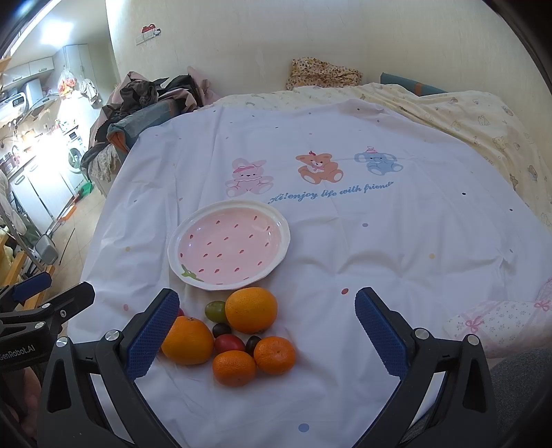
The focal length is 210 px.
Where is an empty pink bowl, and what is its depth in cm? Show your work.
Position in the image: (284, 241)
Endpoints: (167, 255), (290, 236)
Apparent size = sqrt((290 - 167)^2 + (255 - 236)^2) = 124 px
Real size: about 19.7 cm
Distance from the camera = focal length * real size / apparent size = 210 * 19.7 / 124 = 33.4 cm
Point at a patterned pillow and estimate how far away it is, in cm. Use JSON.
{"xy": [324, 74], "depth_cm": 129.9}
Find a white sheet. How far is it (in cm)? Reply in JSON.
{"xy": [345, 241], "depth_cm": 31.9}
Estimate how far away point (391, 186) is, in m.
0.39
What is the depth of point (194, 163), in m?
0.55
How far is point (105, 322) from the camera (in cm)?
22.8
